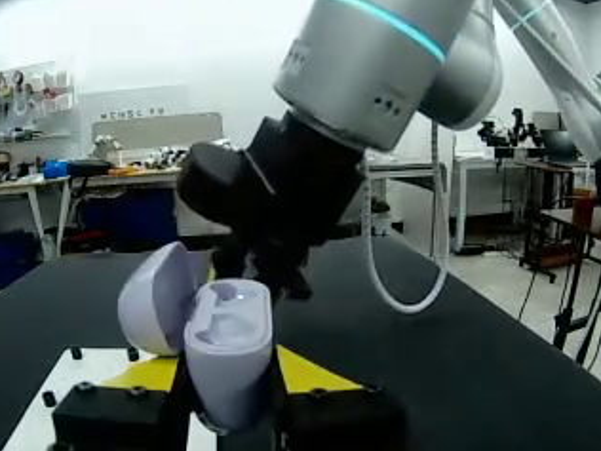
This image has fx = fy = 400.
Question: Which one is more distant from the lens: the surface at <18, 160> or the surface at <366, 98>?
Answer: The surface at <18, 160>.

Question: what depth is the surface at <476, 269> at
Answer: About 2.70 m.

Question: What's the camera depth reading for the surface at <194, 44>?
Answer: About 2.89 m.

Question: Which is closer: the surface at <172, 29>, the surface at <301, 290>?
Answer: The surface at <301, 290>.

Question: From where this photo was taken, how far away is the surface at <135, 48>?
Answer: About 2.82 m.

